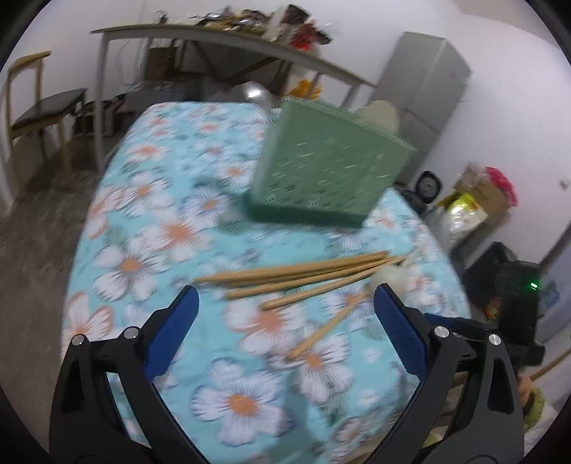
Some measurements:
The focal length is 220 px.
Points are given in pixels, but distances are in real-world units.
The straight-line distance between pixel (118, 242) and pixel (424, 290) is 37.1 centimeters.
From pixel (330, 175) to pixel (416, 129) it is 206.9 centimeters.
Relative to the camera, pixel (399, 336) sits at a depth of 7.5 centimeters.
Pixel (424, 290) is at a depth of 26.0 centimeters.
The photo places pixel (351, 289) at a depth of 21.8 centimeters.
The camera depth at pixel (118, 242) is 15.1 centimeters.
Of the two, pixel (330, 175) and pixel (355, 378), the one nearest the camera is pixel (355, 378).
